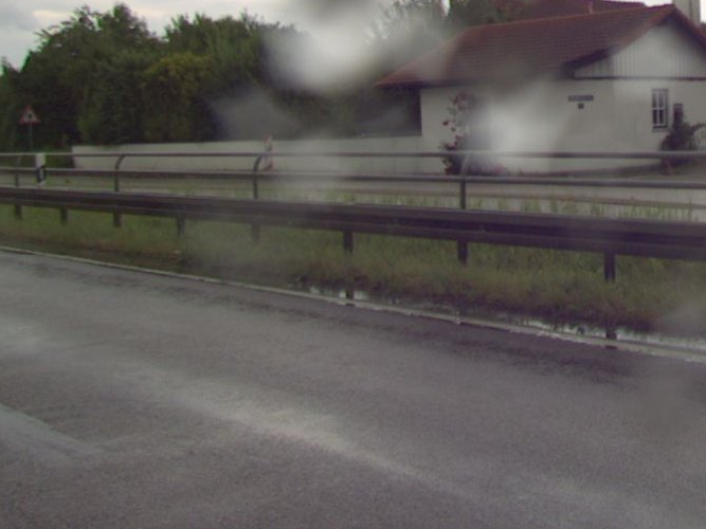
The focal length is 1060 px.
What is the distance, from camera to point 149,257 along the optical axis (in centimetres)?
1455

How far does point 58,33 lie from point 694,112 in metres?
34.1

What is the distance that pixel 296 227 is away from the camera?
1248 cm

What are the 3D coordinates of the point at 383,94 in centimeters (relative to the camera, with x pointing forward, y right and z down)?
(3757, 107, -578)

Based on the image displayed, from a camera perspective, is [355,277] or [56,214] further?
[56,214]

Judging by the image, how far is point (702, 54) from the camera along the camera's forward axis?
101 ft

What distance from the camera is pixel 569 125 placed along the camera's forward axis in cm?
2880

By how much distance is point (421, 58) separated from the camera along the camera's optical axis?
37.6 metres

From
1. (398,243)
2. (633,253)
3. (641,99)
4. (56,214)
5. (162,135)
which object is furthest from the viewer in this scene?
(162,135)

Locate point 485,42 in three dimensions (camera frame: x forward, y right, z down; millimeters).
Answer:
(33902, 4222, -6976)

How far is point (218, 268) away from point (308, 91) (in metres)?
23.8

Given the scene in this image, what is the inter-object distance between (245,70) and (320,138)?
130 inches

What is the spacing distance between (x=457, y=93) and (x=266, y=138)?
742 centimetres

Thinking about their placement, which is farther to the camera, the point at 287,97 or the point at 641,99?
the point at 287,97

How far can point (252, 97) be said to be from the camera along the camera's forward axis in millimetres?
36164

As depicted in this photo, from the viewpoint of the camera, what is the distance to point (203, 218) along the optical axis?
14291 mm

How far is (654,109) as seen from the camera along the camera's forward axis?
2983cm

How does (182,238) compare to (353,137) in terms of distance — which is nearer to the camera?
(182,238)

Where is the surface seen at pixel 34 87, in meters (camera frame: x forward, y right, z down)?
(52.88, -14.39, -8.16)

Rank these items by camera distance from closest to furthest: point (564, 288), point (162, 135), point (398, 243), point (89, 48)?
point (564, 288) < point (398, 243) < point (162, 135) < point (89, 48)

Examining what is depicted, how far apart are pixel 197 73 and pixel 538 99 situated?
14.8 meters

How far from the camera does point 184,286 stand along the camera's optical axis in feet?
42.6

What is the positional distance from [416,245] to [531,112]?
57.7 ft
